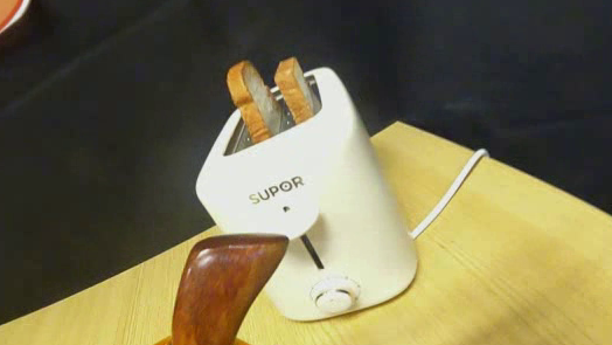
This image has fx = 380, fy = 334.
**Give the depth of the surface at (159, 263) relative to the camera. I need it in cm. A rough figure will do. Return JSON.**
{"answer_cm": 47}

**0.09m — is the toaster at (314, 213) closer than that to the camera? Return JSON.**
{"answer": false}

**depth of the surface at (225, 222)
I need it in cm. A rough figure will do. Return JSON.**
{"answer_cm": 23}

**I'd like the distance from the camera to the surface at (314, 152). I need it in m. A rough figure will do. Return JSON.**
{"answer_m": 0.21}

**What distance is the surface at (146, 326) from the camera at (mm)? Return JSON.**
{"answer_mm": 358}

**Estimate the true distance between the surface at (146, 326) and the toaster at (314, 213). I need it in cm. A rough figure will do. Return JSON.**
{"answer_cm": 28}

